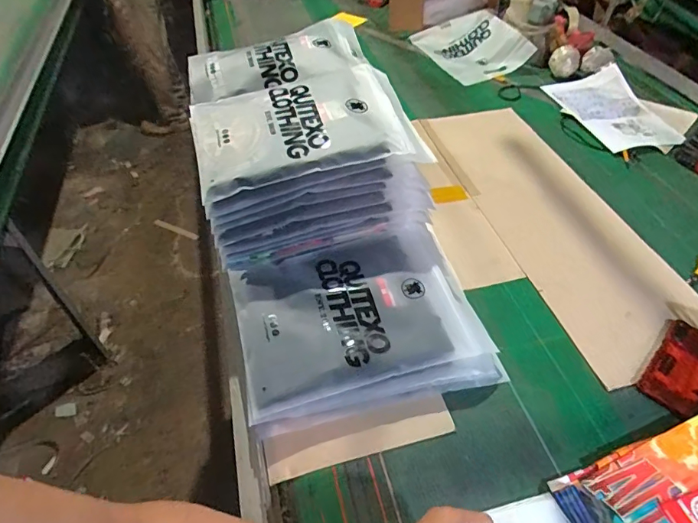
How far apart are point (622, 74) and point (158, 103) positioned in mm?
2024

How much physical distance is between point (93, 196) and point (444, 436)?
7.078 ft

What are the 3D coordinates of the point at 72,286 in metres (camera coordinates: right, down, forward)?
(-1.064, 0.096, 1.744)

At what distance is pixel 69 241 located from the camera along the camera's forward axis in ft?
7.112

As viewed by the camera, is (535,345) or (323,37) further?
(323,37)

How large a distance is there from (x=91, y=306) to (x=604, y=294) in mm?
1708

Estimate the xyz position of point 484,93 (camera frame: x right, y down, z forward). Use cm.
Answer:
(39.7, -49.4, 133.4)

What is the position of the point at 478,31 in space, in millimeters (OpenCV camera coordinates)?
(445, -788, 1555)

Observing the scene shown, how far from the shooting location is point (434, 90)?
1.322m

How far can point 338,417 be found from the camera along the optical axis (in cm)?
61.7

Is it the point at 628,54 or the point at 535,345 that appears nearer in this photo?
the point at 535,345

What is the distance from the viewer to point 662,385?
0.652m

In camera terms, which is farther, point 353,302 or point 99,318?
point 99,318

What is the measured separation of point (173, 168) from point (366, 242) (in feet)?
5.940

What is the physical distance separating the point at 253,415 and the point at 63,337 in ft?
4.195

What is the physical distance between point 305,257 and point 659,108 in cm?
107.9

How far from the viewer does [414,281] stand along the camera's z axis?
0.695 m

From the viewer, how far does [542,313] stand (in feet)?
2.477

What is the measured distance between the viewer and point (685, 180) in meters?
1.021

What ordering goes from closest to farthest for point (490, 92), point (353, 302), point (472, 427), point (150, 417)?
point (472, 427) < point (353, 302) < point (490, 92) < point (150, 417)

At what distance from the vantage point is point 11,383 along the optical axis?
60.55 inches

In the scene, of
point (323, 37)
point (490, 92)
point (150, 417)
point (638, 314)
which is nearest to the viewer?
point (638, 314)

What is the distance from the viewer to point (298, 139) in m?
0.692
